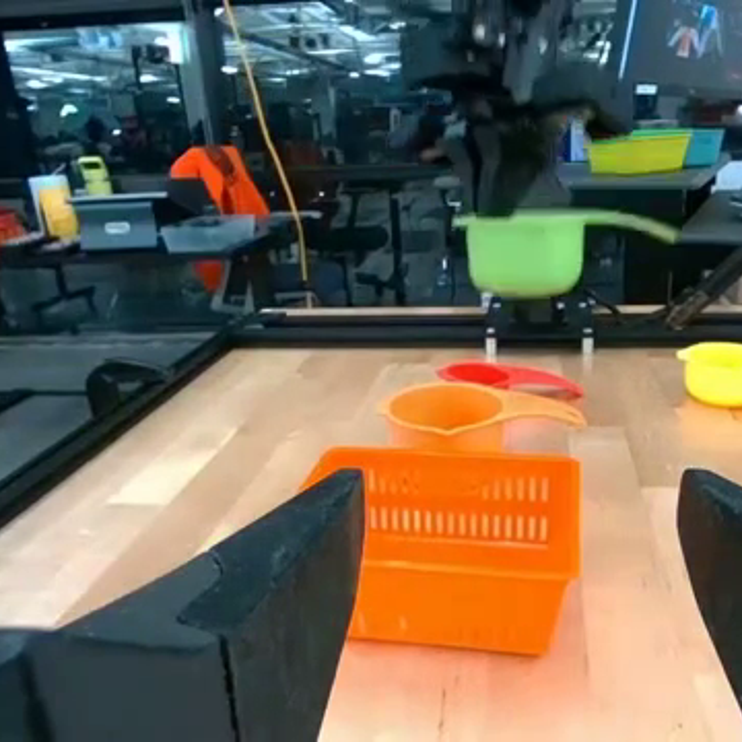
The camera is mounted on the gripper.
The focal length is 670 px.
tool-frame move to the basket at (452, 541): Left: 14 millimeters / down: 177 millimeters / forward: 253 millimeters
